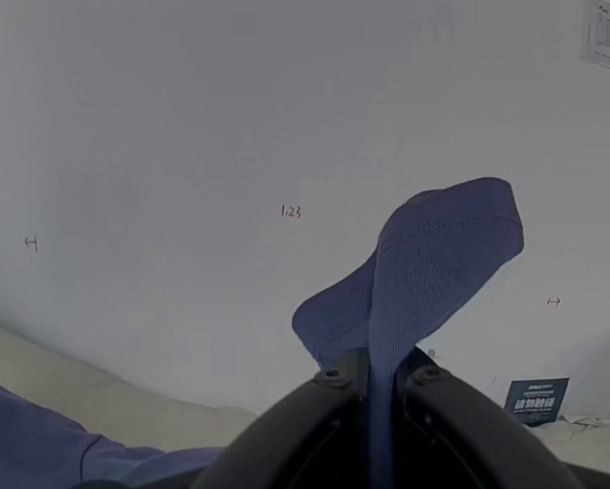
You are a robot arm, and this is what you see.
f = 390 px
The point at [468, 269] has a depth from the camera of 0.11 m.
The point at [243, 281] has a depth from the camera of 0.81 m.
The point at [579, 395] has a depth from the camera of 0.84 m.
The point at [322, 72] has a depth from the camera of 0.69 m.
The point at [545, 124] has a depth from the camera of 0.67 m.
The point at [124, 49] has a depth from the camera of 0.71 m.
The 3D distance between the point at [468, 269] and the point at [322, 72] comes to 0.66 m.
